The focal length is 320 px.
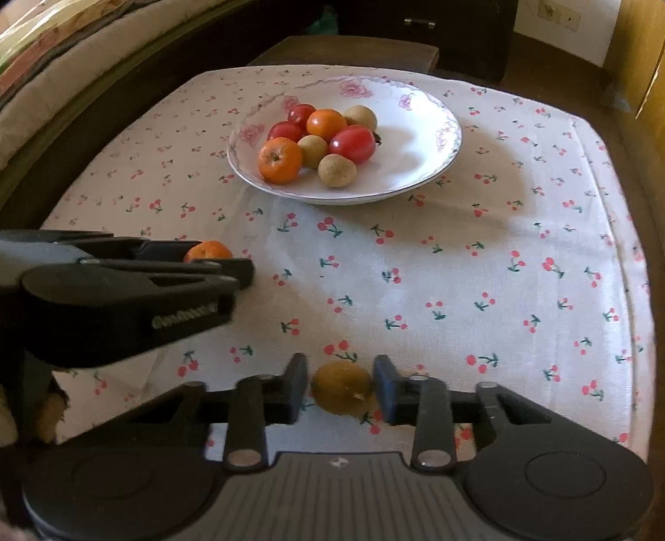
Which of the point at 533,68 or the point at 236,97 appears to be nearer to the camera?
the point at 236,97

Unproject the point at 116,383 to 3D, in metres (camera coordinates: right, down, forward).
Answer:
(-0.147, 0.074, 0.173)

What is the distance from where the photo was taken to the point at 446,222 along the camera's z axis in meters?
0.216

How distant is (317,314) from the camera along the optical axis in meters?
0.190

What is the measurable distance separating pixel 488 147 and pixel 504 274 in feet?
0.455

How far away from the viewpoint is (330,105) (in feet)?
0.949

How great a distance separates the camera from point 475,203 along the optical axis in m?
0.224

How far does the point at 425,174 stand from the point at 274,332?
0.145 m

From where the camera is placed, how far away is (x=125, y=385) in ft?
0.565

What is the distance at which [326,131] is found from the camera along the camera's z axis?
24.0 cm

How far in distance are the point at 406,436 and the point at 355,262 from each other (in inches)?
4.35

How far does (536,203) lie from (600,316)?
104mm

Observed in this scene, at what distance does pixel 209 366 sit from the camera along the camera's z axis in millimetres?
178

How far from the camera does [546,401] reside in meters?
0.145

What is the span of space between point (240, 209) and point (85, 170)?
0.261 meters

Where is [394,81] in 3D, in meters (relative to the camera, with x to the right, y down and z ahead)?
(0.058, -0.184, 0.272)

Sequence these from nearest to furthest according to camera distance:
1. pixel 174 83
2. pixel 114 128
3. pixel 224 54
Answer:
1. pixel 114 128
2. pixel 174 83
3. pixel 224 54

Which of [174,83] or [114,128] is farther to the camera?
[174,83]

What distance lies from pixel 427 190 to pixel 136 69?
0.445 m

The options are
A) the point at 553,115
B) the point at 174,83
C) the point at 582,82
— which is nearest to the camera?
the point at 553,115

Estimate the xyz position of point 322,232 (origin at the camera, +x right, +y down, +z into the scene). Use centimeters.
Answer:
(-0.7, -2.6, 22.1)

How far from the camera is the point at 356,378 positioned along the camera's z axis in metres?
0.125

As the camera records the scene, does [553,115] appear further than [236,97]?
No
